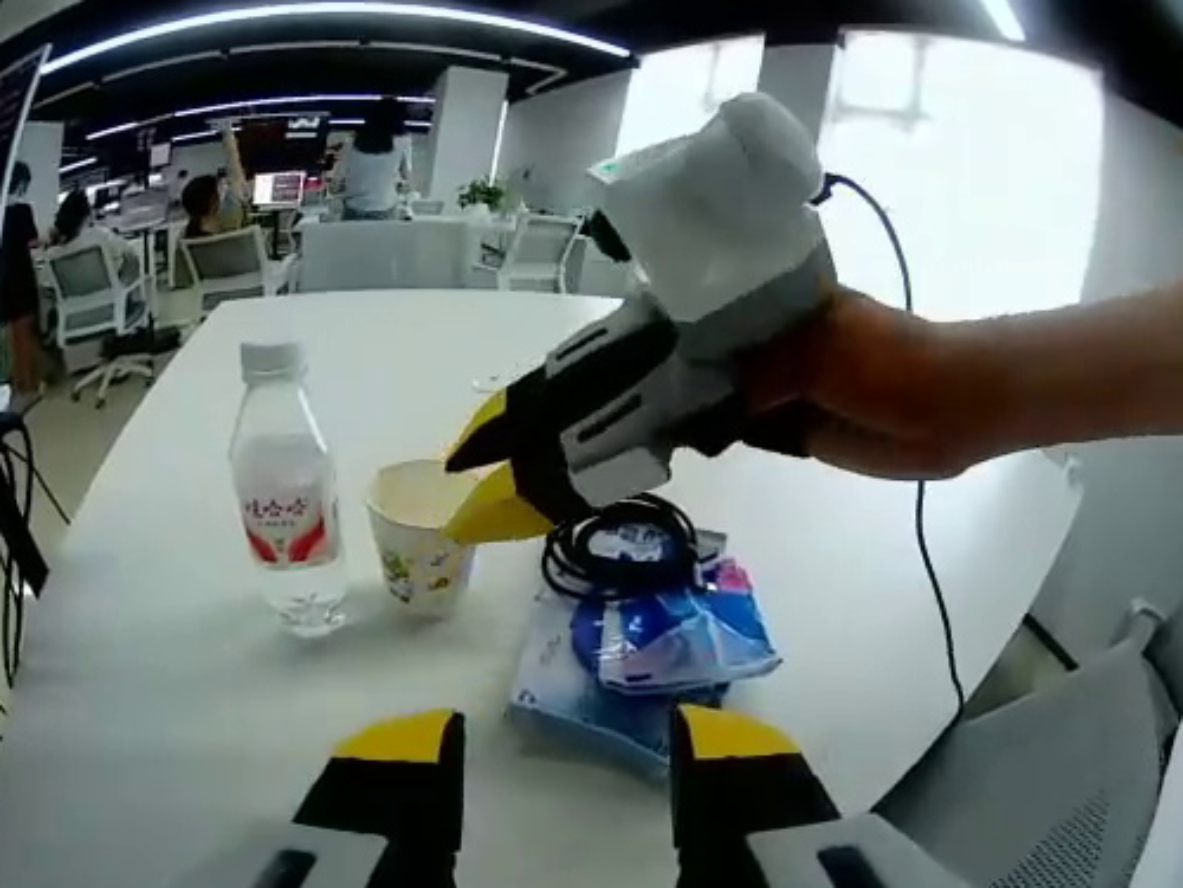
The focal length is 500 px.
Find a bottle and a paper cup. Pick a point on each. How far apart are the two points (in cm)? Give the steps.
Bottle: pixel (282, 465), depth ≈ 19.9 cm
Paper cup: pixel (415, 498), depth ≈ 28.9 cm
Difference across the image ≈ 4.0 cm
Depth difference = 28.9 − 19.9 = 9.0 cm
Distance = √(difference across the image² + depth difference²) = √(4.0² + 9.0²) = 9.8 cm
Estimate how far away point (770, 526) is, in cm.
44.9
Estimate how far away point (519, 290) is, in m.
2.595
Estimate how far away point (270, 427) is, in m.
0.193
